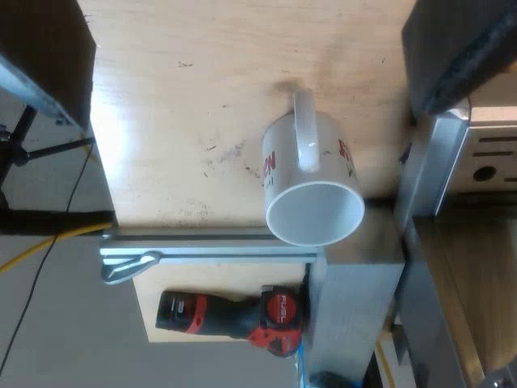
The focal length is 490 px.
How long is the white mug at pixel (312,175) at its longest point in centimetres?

12.5 centimetres

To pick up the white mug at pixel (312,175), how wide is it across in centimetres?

7.8 centimetres

